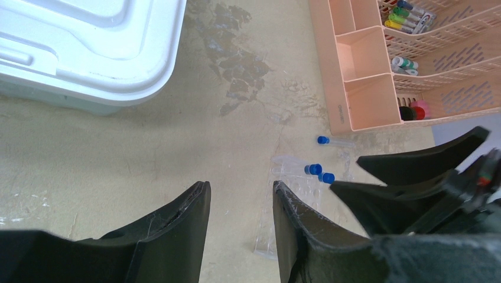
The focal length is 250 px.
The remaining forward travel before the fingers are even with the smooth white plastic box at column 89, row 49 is forty-three millimetres.
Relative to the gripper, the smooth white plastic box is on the left.
